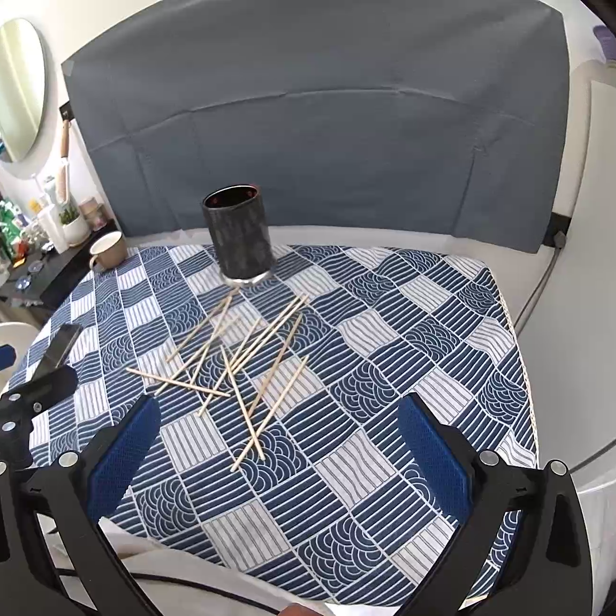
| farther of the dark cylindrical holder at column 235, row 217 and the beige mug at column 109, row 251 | beige mug |
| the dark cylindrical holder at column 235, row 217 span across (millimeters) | 99 |
